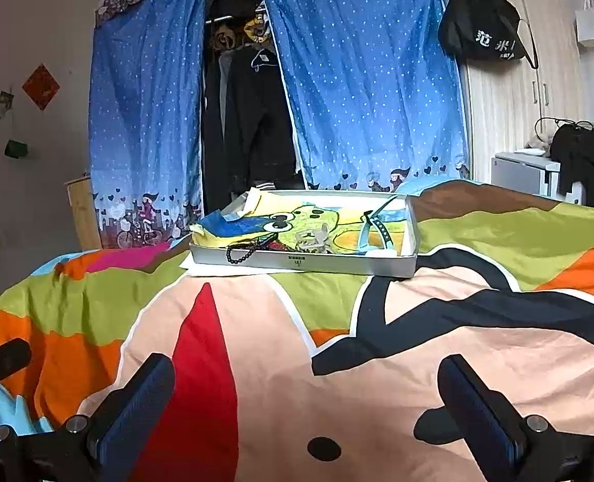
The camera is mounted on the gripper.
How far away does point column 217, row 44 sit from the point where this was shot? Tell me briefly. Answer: That's 111 cm.
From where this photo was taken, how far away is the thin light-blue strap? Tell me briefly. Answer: Looks like 57 cm.
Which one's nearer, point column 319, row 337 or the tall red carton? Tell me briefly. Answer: This photo doesn't show any tall red carton.
